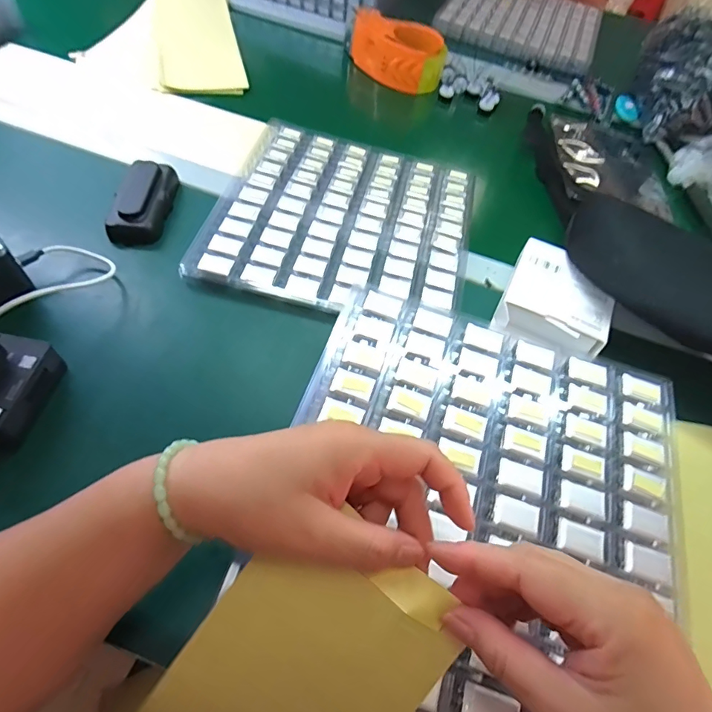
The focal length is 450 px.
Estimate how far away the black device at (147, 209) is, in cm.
47.2
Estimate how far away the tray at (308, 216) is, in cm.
50.2
